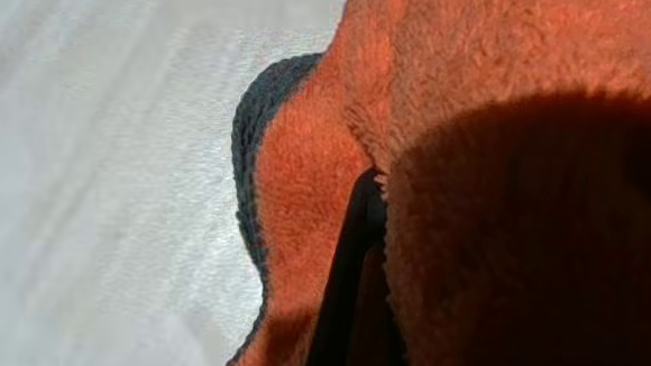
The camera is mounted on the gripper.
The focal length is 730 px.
Question: From where this photo was taken, how far away is pixel 40,107 in cm?
Answer: ~26.8 centimetres

Question: Pixel 31,319 is how far from the camera in cm?
Answer: ~25.6 centimetres

Question: Roughly how far is pixel 143,307 from pixel 31,319 in the actual scene in cm?
Answer: ~3.9 centimetres

Question: How far from pixel 61,350 is pixel 193,309 in cm?
Answer: ~4.7 centimetres

Question: how far is pixel 40,107 from pixel 232,51 in real life
(Unit: cm)
Answer: ~7.1 centimetres

Question: Depth estimate for pixel 143,307, please. (Unit: cm)
Answer: ~25.4 centimetres

